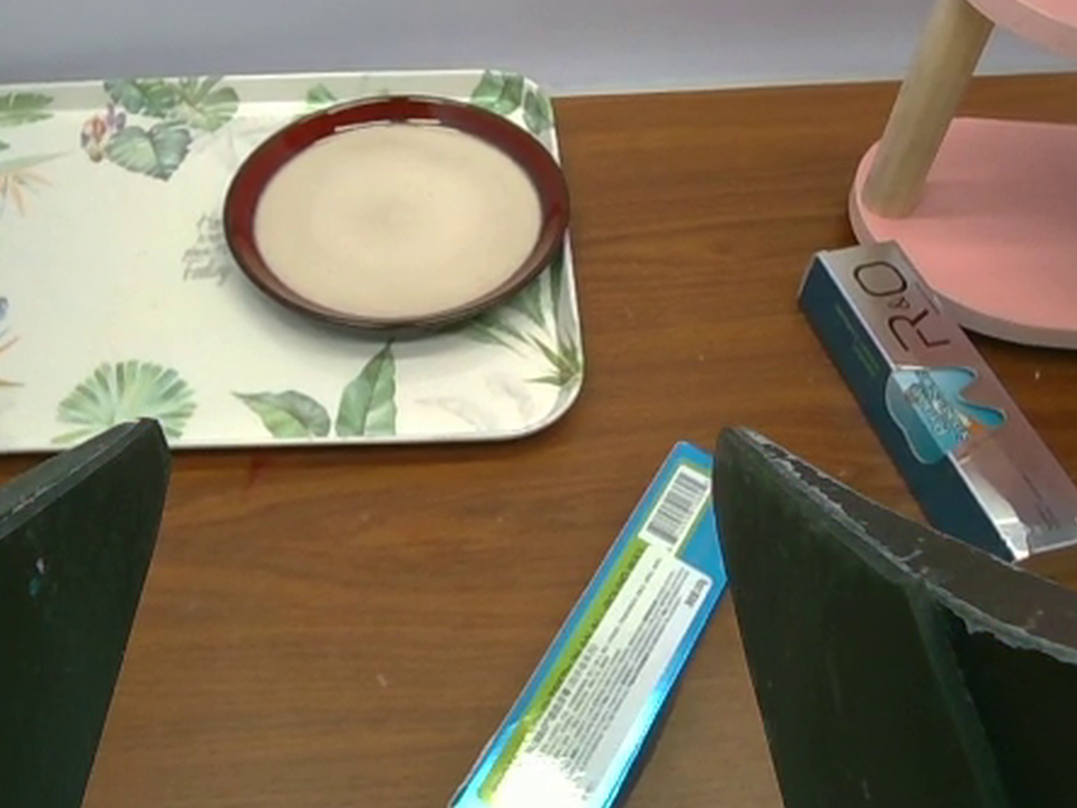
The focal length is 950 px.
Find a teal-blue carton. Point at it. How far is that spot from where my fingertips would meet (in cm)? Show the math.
Where the fingertips would meet: pixel (436, 453), depth ~ 14.8 cm
Teal-blue carton: pixel (551, 780), depth ~ 33.7 cm
Forward = object depth - fingertip depth = 33.7 - 14.8 = 18.9 cm
Right of the fingertips ~ 3.1 cm
Down from the fingertips ~ 14.9 cm
Straight-line distance = sqrt(forward**2 + right**2 + down**2) = sqrt(18.9**2 + 3.1**2 + 14.9**2) = 24.3 cm
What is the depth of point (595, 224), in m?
0.587
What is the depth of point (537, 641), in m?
0.412
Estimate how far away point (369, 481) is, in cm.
46.7
